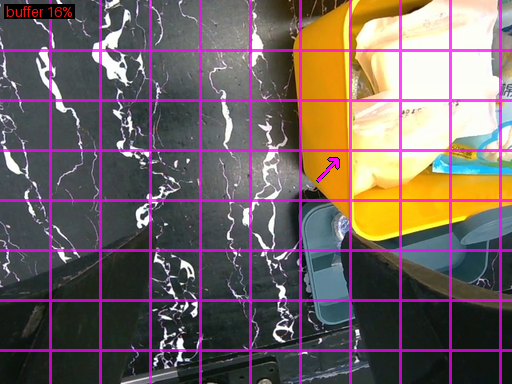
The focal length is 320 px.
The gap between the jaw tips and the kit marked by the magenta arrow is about 10cm.
